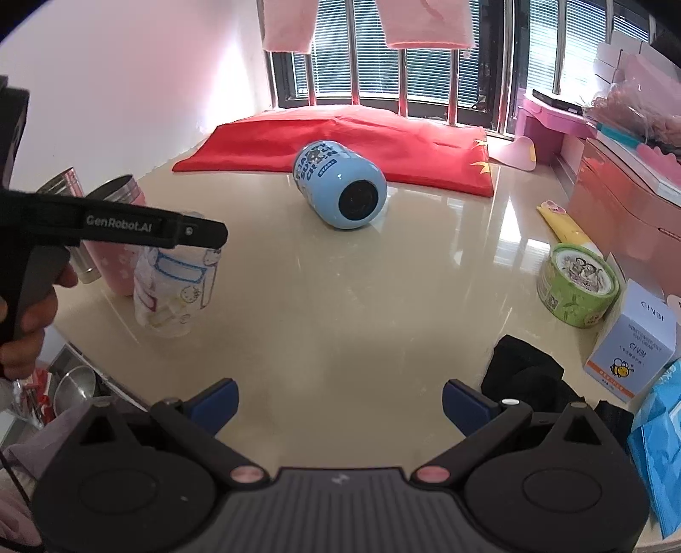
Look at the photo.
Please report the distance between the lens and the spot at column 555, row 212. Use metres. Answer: 0.355 metres
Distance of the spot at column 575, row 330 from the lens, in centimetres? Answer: 23.0 centimetres
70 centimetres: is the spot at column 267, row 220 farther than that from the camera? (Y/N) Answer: N
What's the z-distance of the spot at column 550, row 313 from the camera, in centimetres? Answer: 24.6 centimetres
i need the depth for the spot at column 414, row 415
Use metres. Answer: 0.195 metres
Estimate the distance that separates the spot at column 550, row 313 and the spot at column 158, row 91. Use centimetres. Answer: 90.4 centimetres
